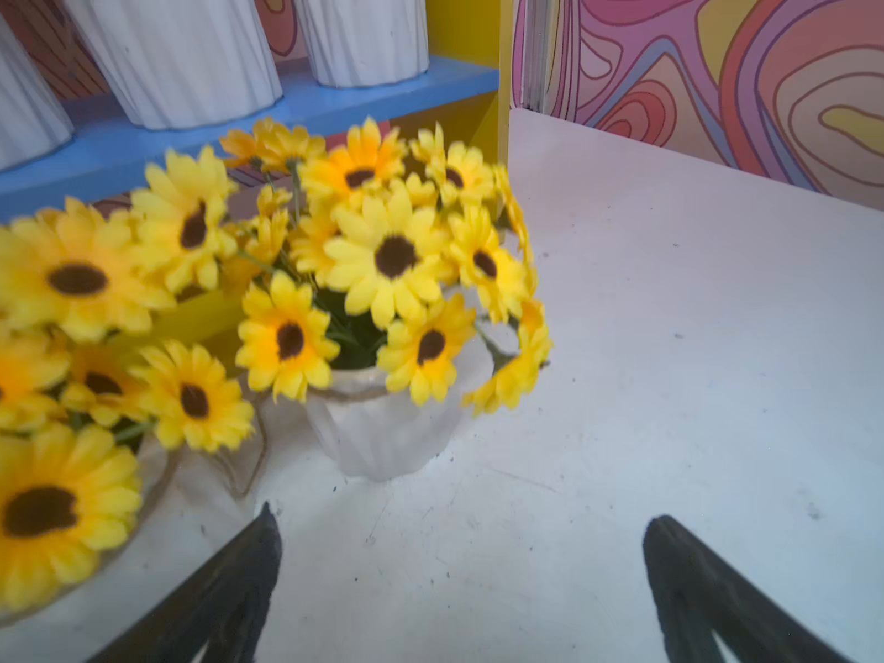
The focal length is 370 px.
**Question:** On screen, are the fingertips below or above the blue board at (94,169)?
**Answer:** below

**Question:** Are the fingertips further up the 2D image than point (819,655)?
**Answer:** yes

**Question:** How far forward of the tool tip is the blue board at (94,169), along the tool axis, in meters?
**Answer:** 0.129 m

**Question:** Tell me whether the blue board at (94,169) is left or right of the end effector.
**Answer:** left

